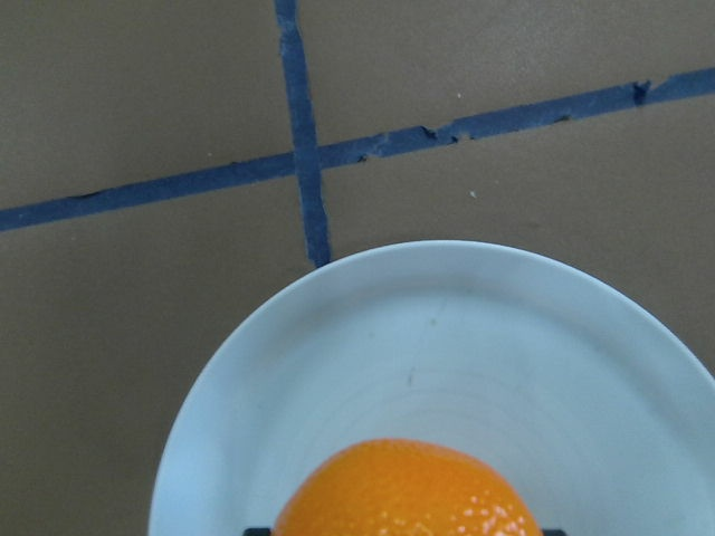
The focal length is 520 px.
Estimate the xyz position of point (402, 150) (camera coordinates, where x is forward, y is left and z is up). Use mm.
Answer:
(201, -17, 45)

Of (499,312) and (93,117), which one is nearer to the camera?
(499,312)

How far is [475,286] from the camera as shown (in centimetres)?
17.8

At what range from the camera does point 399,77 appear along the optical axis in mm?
207

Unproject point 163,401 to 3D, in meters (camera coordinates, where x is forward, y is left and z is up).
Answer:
(0.198, 0.075, -0.052)

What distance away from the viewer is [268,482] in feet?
0.60

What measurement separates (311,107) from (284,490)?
0.481ft

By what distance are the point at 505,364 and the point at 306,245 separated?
3.36 inches

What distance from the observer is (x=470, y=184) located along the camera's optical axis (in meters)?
0.19

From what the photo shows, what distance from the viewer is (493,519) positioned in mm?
132

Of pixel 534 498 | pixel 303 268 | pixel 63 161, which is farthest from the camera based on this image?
pixel 63 161

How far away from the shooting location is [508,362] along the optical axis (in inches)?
7.01

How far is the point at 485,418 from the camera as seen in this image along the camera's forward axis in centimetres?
17.6

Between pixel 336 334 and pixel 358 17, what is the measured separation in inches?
5.18

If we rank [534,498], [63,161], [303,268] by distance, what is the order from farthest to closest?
1. [63,161]
2. [303,268]
3. [534,498]

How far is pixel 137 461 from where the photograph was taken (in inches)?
7.66

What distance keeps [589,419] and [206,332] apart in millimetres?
141

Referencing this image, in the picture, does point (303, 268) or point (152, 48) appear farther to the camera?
point (152, 48)

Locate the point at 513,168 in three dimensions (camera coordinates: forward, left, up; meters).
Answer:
(0.193, -0.058, 0.037)

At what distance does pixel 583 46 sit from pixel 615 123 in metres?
0.03

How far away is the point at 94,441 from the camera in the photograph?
19.9cm

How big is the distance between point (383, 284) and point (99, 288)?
4.63 inches

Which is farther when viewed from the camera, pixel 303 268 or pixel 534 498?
pixel 303 268
